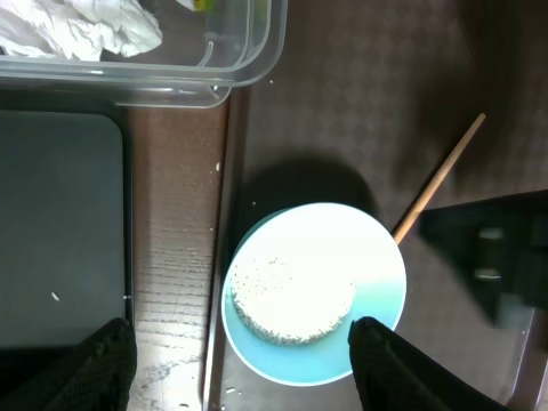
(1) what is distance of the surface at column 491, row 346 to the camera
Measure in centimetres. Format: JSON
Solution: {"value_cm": 34.0}
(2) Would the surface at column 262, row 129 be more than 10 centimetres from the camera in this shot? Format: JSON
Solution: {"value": true}
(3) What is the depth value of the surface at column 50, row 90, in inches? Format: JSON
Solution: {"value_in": 8.3}
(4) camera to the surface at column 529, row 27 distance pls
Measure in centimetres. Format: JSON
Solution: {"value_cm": 29.1}
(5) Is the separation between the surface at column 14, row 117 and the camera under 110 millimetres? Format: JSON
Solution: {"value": false}
